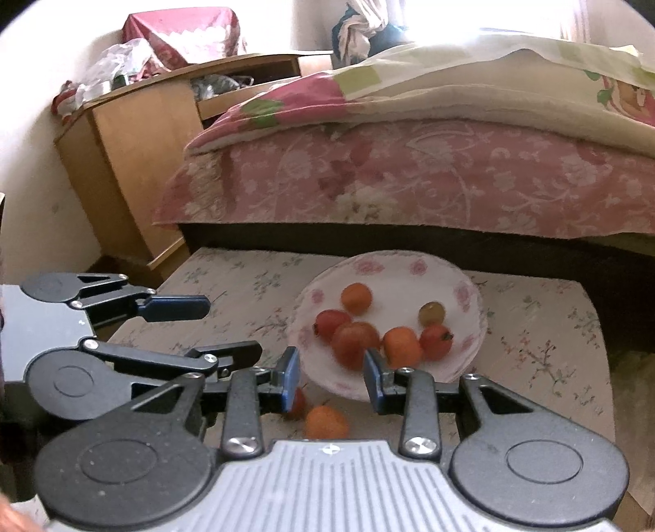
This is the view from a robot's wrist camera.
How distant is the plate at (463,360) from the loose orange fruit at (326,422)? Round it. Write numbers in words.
Eleven centimetres

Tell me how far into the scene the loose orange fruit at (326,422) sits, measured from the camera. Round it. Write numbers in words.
Twenty-one centimetres

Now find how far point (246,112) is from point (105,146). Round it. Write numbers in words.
Fifty-three centimetres

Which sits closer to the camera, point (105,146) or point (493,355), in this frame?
Point (493,355)

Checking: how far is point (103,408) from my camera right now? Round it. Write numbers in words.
Eight centimetres

